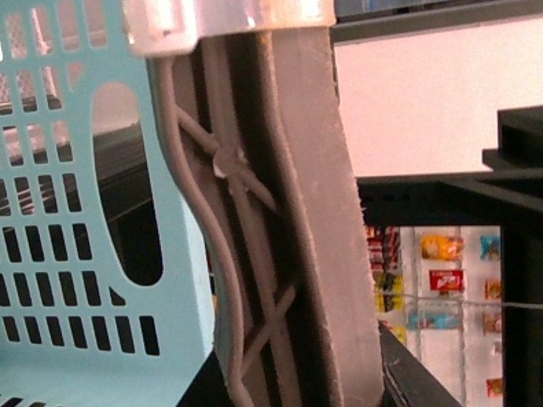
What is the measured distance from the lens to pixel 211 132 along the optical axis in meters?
0.072

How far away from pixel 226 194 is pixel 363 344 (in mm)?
28

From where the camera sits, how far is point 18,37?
0.885ft

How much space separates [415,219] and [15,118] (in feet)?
1.734

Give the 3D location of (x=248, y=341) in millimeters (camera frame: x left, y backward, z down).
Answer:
(3, -72, 18)

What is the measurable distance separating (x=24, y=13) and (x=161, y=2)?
0.225 metres

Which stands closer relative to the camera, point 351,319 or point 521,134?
point 351,319

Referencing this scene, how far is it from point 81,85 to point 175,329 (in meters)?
0.138

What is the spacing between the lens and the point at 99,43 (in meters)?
0.259

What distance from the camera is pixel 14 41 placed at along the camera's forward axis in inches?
10.63

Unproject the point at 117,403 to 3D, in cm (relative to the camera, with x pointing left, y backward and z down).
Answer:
(8.4, -29.3, 10.9)

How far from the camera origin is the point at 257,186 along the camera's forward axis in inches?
2.85

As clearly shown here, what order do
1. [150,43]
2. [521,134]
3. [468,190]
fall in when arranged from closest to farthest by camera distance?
[150,43], [468,190], [521,134]

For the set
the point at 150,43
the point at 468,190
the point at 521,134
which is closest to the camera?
the point at 150,43

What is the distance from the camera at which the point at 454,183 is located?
2.161ft

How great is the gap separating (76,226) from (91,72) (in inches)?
3.42

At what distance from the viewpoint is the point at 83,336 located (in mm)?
319

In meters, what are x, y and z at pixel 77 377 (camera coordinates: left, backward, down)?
(0.115, -0.317, 0.103)

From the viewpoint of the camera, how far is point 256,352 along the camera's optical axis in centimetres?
7.1

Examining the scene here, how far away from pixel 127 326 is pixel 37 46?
15.9 centimetres

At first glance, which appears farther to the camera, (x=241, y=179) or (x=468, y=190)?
(x=468, y=190)

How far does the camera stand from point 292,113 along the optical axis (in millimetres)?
73

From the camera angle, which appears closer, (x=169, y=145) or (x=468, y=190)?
(x=169, y=145)
